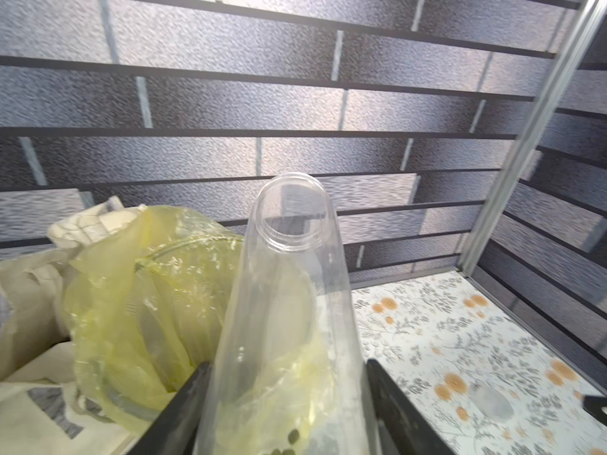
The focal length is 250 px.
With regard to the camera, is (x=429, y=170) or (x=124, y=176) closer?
(x=124, y=176)

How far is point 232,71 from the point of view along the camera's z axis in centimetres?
41.0

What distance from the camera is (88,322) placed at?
7.45 inches

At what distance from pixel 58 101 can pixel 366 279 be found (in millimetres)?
758

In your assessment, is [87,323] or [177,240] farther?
[177,240]

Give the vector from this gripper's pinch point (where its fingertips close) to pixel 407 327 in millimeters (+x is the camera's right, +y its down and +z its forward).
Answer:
(252, 173, 536)

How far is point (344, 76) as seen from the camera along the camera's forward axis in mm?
484

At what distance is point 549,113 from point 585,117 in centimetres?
6.7

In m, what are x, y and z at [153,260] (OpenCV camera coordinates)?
(-0.189, 0.039, 0.309)

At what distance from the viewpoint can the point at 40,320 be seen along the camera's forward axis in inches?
12.21

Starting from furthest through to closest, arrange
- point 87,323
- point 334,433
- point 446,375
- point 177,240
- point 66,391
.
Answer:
point 446,375 → point 177,240 → point 66,391 → point 87,323 → point 334,433

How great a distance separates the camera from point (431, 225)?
0.775 metres

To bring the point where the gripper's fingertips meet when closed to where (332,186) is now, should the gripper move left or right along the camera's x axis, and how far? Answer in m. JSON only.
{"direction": "right", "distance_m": 0.071}

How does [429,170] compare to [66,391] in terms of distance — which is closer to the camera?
[66,391]

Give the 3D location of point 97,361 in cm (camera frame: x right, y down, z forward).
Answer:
(-16.3, 9.9, 19.1)

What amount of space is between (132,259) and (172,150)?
238mm

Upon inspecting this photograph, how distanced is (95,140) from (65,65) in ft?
0.316

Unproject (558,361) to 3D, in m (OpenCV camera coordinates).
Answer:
(0.560, 0.278, 0.608)

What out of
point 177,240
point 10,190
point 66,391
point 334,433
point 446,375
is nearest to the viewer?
point 334,433

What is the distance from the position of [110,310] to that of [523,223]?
93.2 centimetres

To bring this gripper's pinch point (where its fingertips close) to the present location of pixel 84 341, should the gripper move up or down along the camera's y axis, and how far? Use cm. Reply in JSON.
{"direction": "down", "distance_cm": 3.1}

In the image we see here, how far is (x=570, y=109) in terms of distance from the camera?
63.1cm

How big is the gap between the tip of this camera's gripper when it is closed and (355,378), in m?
0.025

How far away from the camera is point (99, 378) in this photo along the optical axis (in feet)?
0.615

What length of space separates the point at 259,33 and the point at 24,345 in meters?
0.515

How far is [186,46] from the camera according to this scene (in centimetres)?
36.9

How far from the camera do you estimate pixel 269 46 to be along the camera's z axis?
41.3 cm
